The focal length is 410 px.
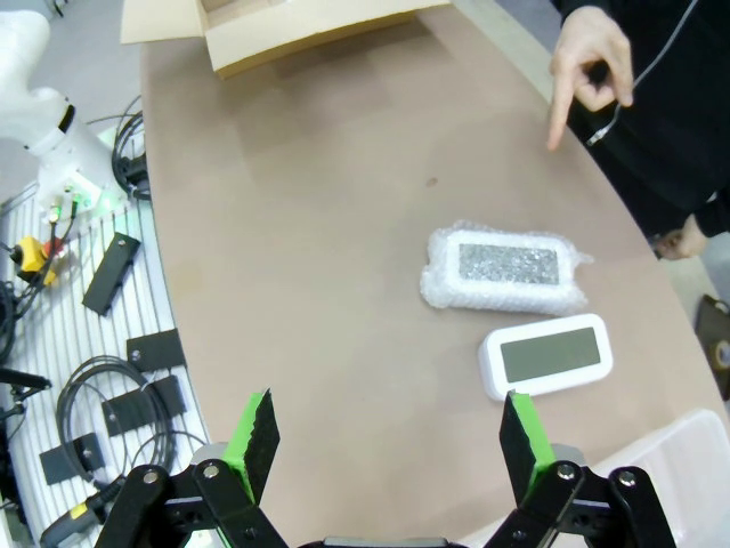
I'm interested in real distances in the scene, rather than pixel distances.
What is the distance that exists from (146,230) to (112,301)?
0.146 meters

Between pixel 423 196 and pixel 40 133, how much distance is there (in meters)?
0.640

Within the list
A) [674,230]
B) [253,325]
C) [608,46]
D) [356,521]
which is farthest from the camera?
[674,230]

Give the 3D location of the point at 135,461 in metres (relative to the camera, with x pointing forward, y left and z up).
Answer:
(0.528, 0.357, -0.276)

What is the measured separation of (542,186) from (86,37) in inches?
124.79

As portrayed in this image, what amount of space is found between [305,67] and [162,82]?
266 mm

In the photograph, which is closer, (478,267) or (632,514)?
(632,514)

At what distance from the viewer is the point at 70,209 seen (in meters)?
0.655

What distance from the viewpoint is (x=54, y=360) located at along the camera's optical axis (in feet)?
1.975

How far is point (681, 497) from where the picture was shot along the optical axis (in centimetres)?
34.9

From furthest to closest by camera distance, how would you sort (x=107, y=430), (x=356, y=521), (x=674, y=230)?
1. (x=674, y=230)
2. (x=107, y=430)
3. (x=356, y=521)

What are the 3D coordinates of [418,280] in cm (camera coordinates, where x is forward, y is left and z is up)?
(46.6, -5.9, 0.3)

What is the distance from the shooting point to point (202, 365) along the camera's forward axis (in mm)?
445

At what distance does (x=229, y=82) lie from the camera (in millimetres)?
597

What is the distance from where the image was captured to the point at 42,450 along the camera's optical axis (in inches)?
21.21

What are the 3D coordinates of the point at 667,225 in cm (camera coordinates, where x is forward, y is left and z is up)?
(57.2, -52.0, 9.9)

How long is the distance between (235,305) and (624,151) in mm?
587

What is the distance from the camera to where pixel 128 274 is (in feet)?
2.148

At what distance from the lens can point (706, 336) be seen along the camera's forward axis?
1.280 meters

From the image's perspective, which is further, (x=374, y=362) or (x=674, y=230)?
(x=674, y=230)

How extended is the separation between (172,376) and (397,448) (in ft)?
1.225

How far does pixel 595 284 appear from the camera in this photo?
1.483 feet

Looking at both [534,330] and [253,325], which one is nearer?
[534,330]
